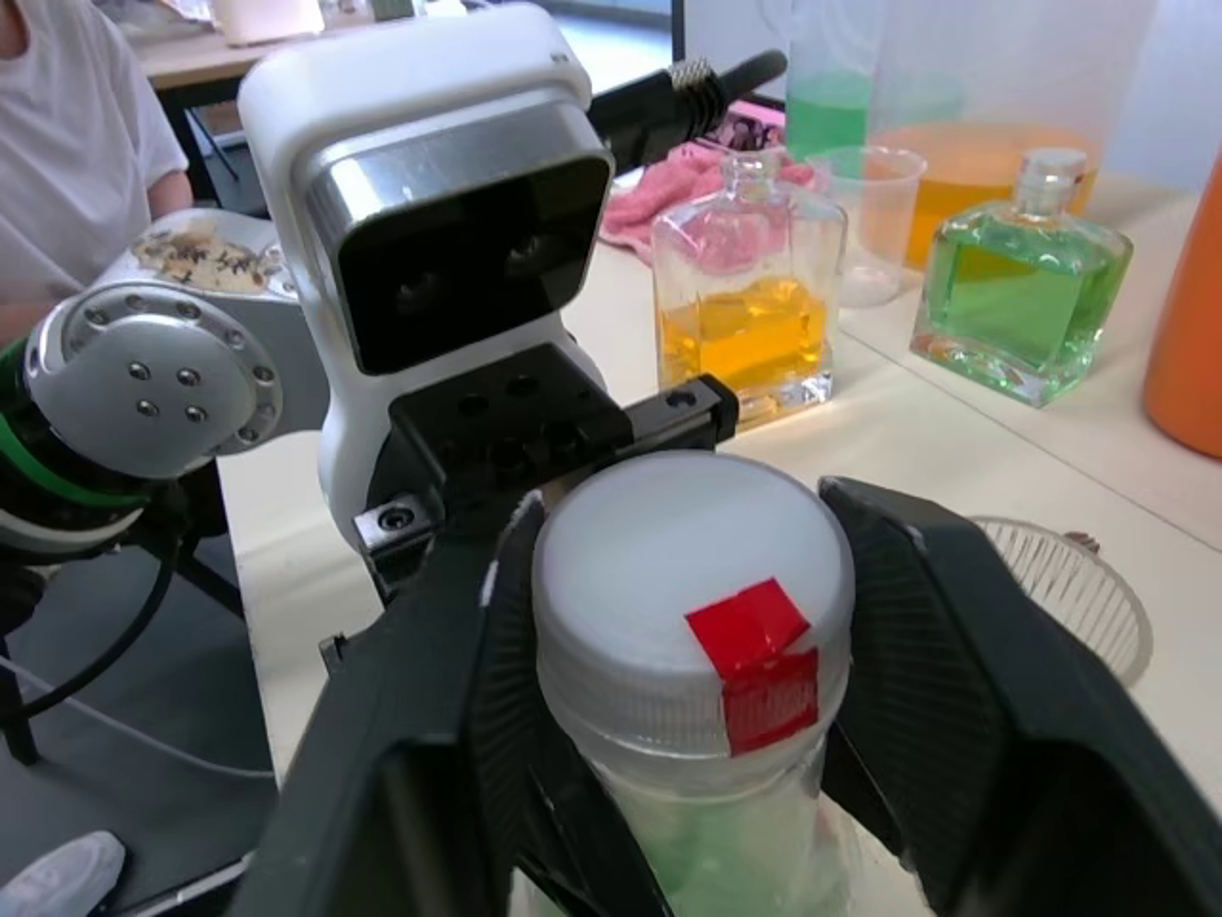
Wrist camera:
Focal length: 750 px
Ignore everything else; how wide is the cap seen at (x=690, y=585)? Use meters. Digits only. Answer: 0.033
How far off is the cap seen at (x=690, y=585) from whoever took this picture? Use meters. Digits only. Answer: 0.080
